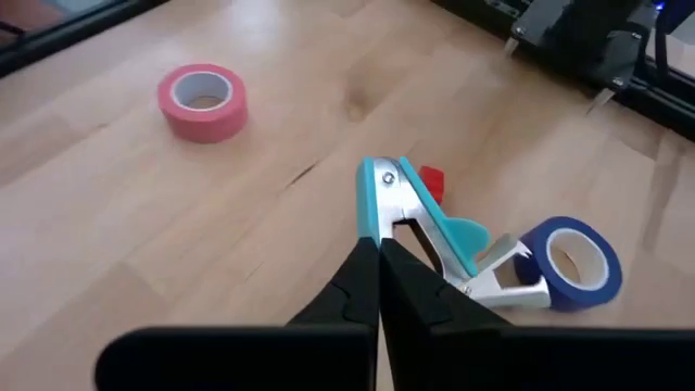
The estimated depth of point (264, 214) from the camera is nine inches.
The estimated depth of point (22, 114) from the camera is ten inches.
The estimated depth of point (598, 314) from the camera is nine inches.
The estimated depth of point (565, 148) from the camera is thirteen inches.
